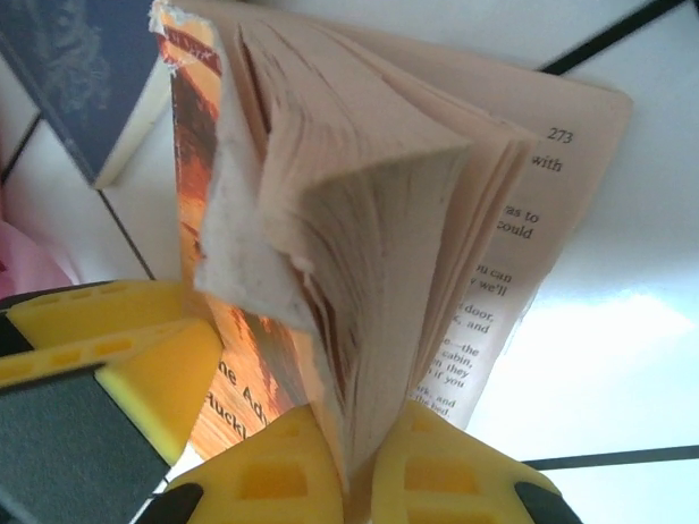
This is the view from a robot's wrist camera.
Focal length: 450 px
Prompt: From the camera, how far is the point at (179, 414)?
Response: 121 mm

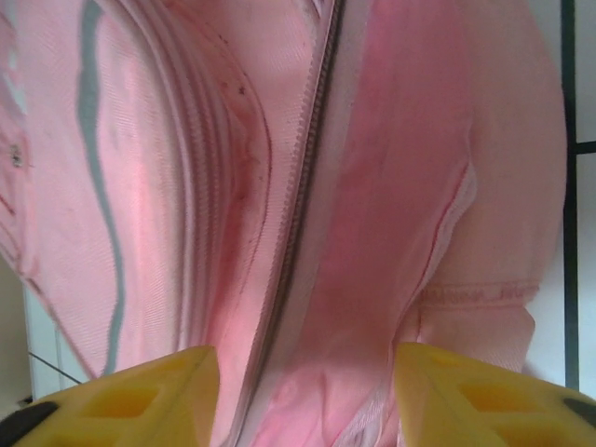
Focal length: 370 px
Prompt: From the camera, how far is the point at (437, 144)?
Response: 102 mm

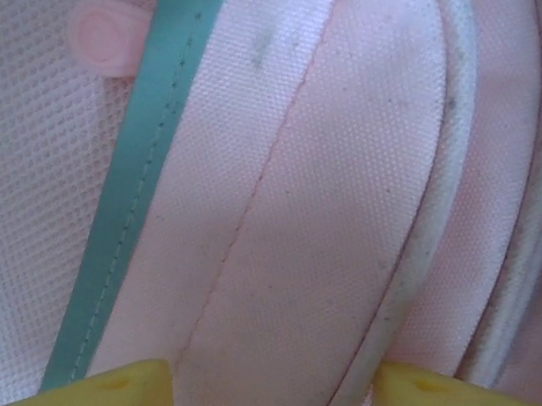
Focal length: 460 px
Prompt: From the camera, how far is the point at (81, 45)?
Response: 86 mm

